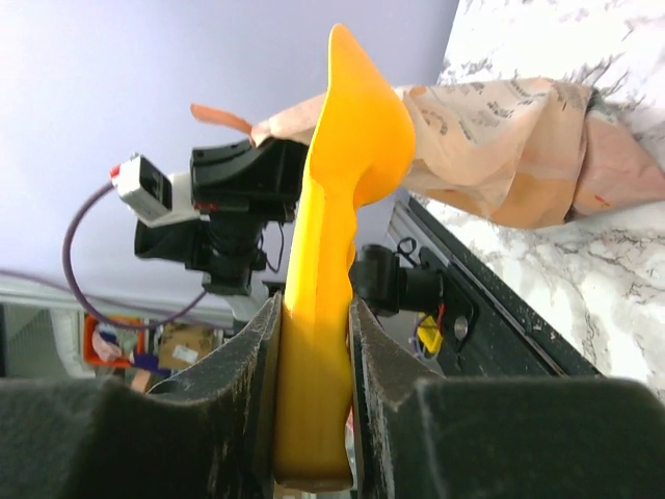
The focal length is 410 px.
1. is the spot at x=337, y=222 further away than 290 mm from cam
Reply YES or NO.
NO
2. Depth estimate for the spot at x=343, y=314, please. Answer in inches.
Around 5.1 in
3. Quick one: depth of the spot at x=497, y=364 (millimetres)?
Around 441 mm
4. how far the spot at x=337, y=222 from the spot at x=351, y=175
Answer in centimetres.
Around 2.6 cm
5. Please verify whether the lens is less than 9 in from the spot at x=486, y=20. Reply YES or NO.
NO
